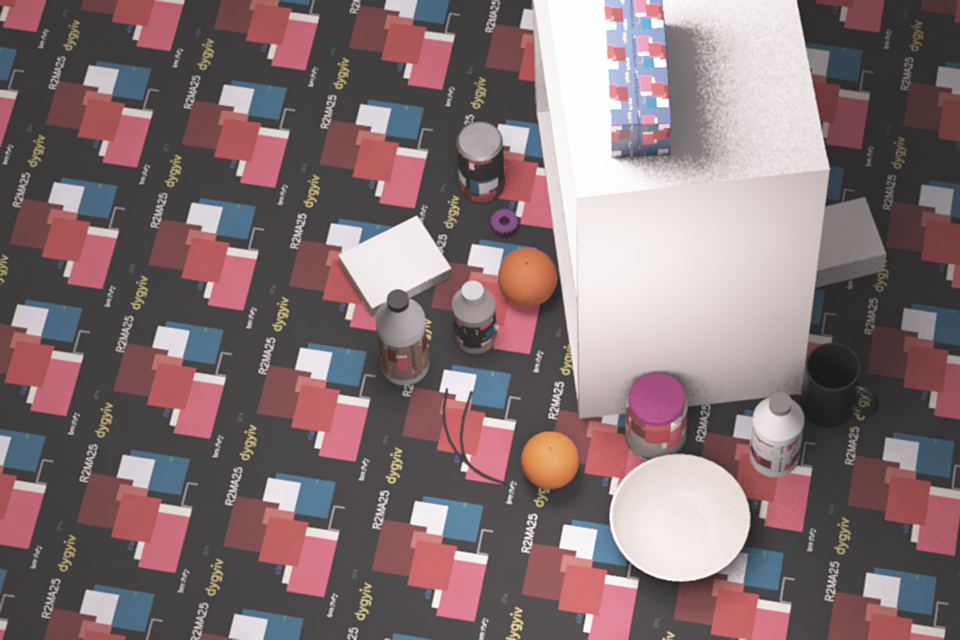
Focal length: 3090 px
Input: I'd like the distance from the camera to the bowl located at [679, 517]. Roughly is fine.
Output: 4.2 metres.
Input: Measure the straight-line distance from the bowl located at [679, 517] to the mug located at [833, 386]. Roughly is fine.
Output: 0.3 metres.
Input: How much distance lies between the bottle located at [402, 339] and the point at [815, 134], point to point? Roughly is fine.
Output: 0.7 metres.
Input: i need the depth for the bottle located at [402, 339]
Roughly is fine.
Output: 4.2 metres.
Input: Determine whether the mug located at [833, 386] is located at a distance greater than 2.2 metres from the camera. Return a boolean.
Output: True
